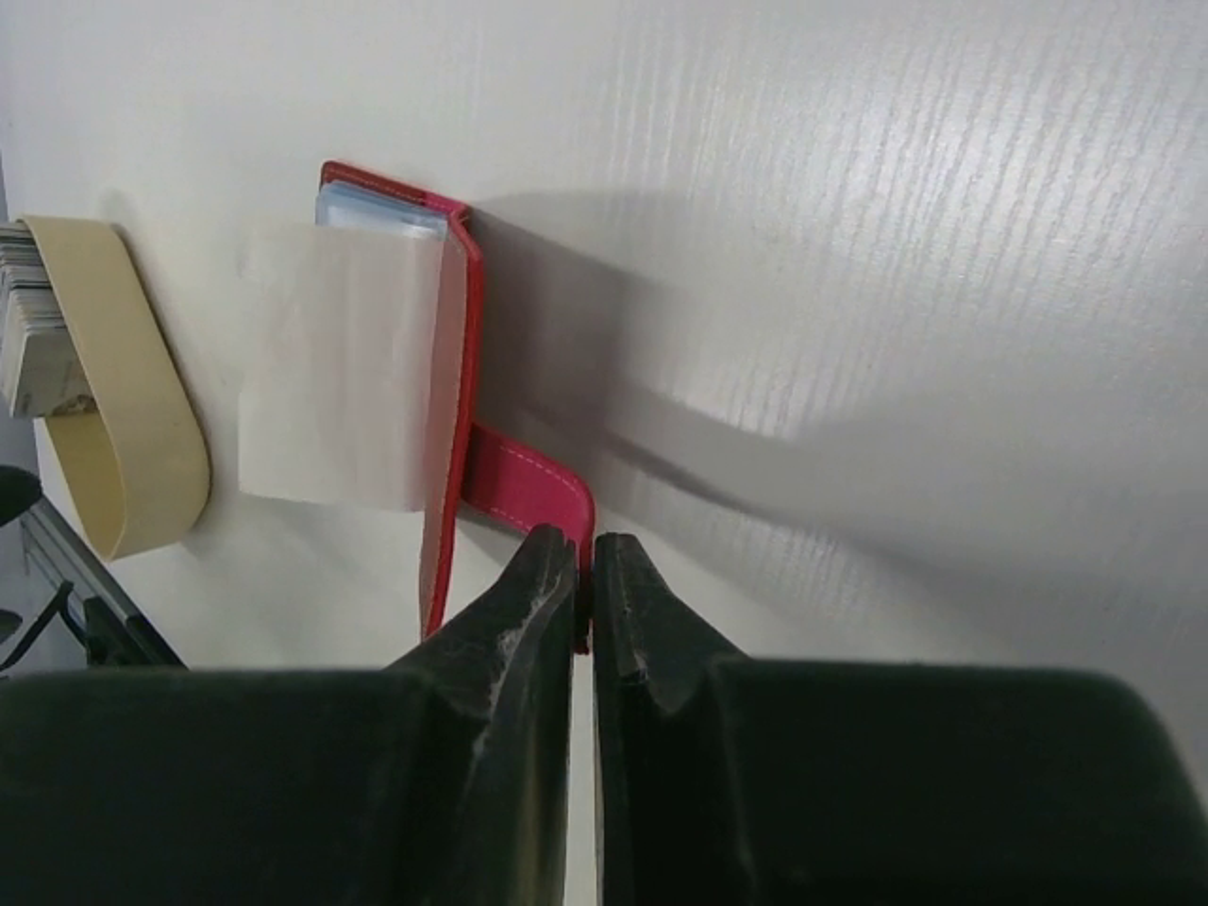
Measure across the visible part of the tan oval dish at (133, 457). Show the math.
Real span: about 17.8 cm
Edges: (49, 218), (164, 543)
Span in pixels = sqrt((164 - 49)^2 + (543 - 218)^2) = 345 px
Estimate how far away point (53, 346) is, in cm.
36.3
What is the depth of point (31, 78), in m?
0.445
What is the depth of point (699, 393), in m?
0.181
